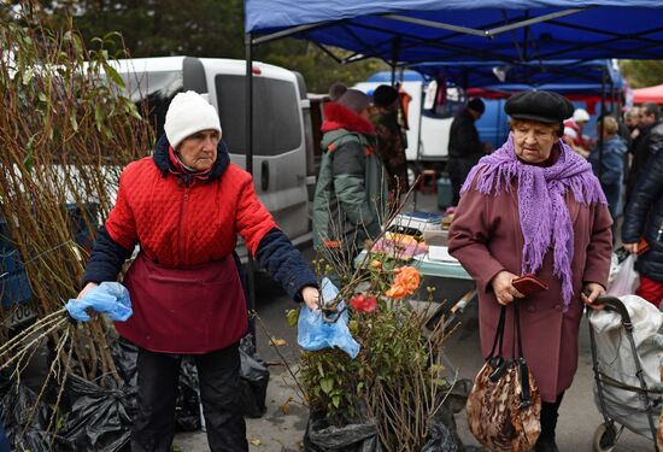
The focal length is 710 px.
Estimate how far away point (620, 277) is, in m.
4.340
